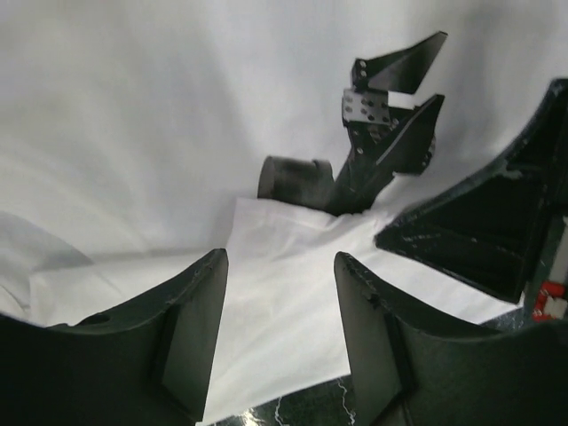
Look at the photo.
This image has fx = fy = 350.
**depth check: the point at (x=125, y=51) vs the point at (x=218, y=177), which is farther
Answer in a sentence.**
Seen from the camera, of the point at (x=125, y=51) and the point at (x=218, y=177) the further one is the point at (x=218, y=177).

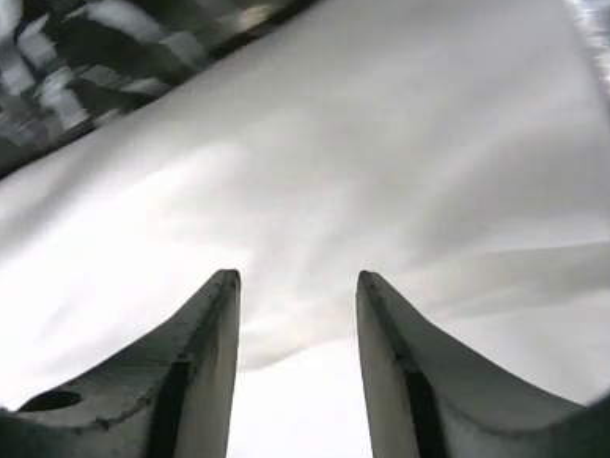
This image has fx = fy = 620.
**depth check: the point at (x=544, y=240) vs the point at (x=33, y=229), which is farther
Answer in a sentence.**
Seen from the camera, of the point at (x=544, y=240) and the point at (x=33, y=229) the further one is the point at (x=33, y=229).

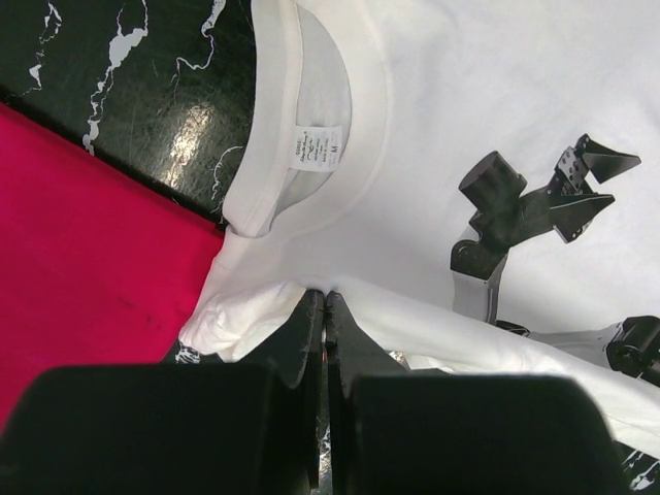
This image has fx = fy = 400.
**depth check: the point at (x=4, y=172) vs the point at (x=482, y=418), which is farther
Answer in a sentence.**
Seen from the camera, of the point at (x=4, y=172) and the point at (x=482, y=418) the further one is the point at (x=4, y=172).

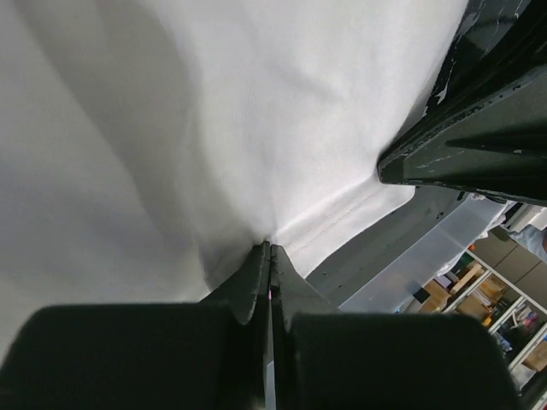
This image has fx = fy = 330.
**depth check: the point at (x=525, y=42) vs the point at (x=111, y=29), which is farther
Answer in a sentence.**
Seen from the camera, of the point at (x=525, y=42) and the point at (x=111, y=29) the further one is the point at (x=525, y=42).

